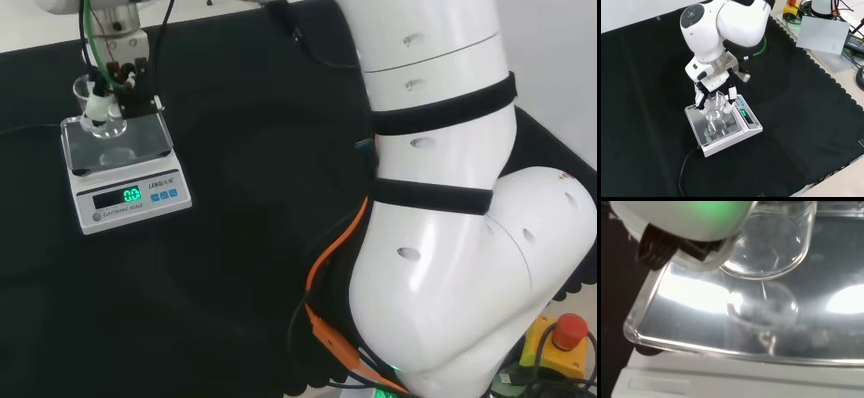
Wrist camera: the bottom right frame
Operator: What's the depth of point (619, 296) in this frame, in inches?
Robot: around 11 in
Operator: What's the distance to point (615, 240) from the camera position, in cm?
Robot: around 34 cm
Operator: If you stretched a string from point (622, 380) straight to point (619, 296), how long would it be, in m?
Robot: around 0.14 m
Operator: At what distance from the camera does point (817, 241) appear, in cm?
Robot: around 21 cm
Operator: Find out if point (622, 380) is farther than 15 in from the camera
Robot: nope
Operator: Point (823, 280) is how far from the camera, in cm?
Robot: around 18 cm
